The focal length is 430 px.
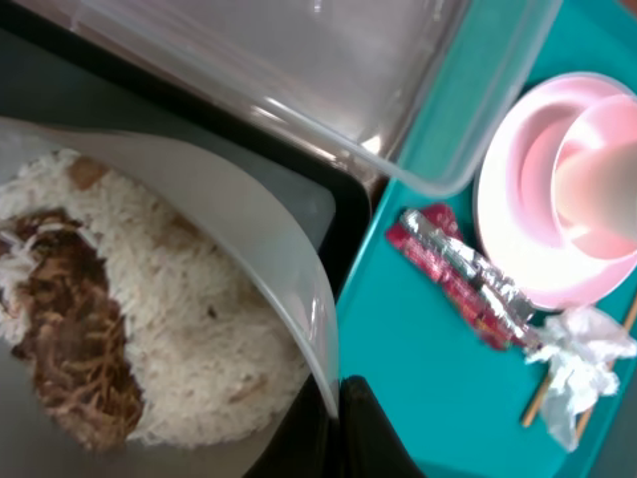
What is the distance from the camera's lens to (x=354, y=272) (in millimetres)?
302

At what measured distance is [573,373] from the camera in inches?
13.76

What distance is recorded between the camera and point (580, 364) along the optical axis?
1.138 ft

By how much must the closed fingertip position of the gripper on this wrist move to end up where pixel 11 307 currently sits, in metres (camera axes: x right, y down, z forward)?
(-0.089, -0.015, 0.027)

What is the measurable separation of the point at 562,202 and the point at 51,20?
36.2cm

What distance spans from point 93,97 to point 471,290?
0.896 feet

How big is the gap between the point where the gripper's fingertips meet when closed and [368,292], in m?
0.225

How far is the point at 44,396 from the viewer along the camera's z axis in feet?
0.425

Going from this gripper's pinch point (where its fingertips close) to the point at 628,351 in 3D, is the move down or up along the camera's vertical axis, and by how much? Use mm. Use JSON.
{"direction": "down", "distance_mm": 50}

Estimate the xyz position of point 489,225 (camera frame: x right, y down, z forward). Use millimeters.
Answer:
(130, -11, 322)

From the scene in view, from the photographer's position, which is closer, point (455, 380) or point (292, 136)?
point (292, 136)

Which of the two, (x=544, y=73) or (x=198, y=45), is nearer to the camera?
(x=198, y=45)

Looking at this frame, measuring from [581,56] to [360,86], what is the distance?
0.642 feet

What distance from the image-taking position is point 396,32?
29.5cm

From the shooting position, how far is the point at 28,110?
0.246 m

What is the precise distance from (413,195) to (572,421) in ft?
0.747

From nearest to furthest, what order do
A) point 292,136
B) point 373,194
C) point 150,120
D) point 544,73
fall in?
1. point 150,120
2. point 292,136
3. point 373,194
4. point 544,73

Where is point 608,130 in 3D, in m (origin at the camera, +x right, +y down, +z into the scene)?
(0.228, -0.085, 0.326)

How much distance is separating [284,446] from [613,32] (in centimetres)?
42.2

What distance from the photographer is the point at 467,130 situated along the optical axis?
224mm

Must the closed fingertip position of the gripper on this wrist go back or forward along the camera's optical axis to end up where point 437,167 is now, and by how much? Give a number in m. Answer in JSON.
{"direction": "forward", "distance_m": 0.141}

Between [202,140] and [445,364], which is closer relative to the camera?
[202,140]

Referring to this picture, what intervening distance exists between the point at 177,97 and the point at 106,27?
0.172 ft

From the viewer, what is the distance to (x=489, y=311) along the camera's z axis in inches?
11.91

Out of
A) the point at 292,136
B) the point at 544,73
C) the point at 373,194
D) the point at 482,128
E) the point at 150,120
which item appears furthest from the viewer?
the point at 544,73

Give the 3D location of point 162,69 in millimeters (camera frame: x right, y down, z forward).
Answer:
(-93, -101, 262)

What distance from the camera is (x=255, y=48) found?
0.274m
